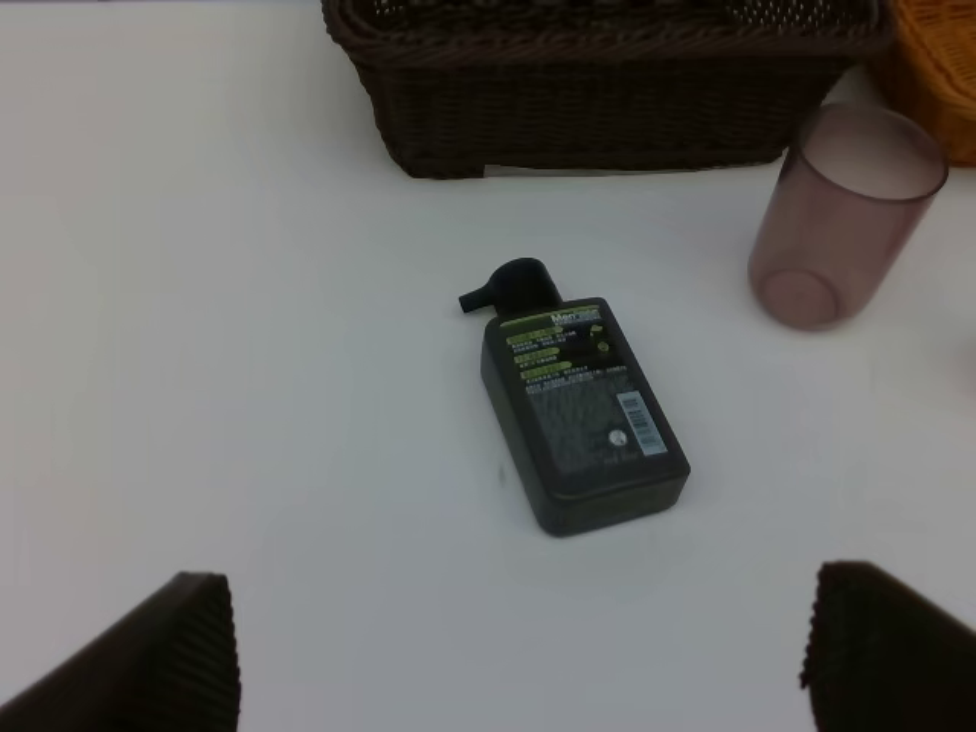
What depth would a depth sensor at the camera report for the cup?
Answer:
About 41.2 centimetres
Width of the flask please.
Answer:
About 6.8 centimetres
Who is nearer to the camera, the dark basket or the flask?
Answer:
The flask
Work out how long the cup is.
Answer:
About 11.3 centimetres
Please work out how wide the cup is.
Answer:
About 6.5 centimetres
